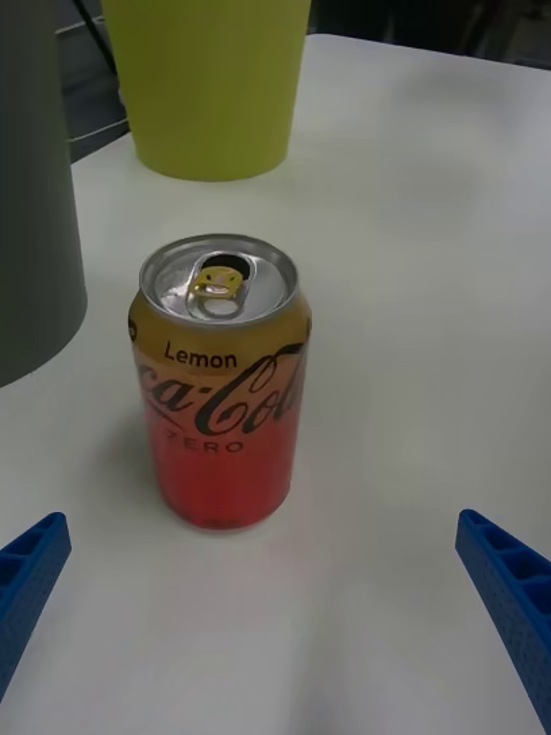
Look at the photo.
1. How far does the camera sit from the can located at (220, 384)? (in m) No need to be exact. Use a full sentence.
The camera is separated from the can located at (220, 384) by 0.18m.
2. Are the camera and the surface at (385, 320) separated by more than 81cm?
no
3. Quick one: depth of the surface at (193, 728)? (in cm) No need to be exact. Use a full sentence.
Along the camera's viewing axis, the surface at (193, 728) is 19cm out.
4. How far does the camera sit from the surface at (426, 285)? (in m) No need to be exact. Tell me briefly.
Measured from the camera, the surface at (426, 285) is 0.40m away.
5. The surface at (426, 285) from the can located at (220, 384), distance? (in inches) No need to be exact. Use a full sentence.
In the real scene, the surface at (426, 285) and the can located at (220, 384) are separated by 11in, point to point.
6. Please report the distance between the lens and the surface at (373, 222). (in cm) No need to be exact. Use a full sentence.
The estimated depth of the surface at (373, 222) from the camera is 47cm.
